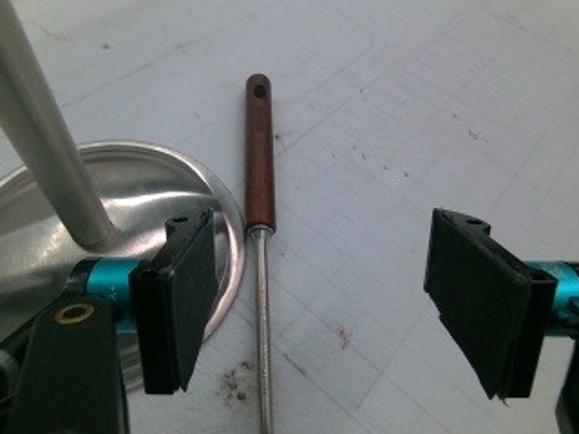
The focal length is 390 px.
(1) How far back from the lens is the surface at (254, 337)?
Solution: Roughly 190 mm
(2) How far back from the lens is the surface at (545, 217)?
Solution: Roughly 256 mm
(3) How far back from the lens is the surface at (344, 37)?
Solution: Roughly 341 mm
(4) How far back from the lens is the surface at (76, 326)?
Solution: Roughly 62 mm
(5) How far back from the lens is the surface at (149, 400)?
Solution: Roughly 170 mm
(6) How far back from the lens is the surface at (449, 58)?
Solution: Roughly 343 mm
